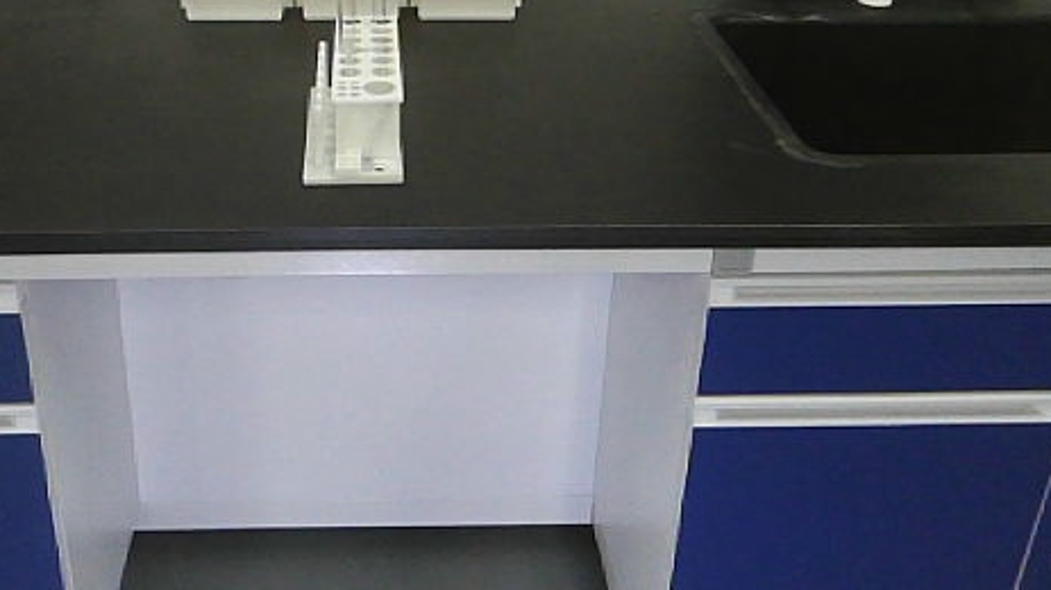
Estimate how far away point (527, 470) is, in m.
1.627
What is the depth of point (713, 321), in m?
1.105
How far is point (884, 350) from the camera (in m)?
1.124
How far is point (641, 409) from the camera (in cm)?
135.8
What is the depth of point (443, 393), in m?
1.567
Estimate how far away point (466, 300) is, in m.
1.498
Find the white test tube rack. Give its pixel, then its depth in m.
(355, 112), 1.097 m
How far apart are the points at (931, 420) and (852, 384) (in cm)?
9.7
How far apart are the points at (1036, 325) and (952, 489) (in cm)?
21.1
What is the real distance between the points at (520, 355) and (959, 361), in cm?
57.8
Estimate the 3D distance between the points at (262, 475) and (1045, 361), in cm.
102.1
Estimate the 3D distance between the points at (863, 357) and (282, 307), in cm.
72.8
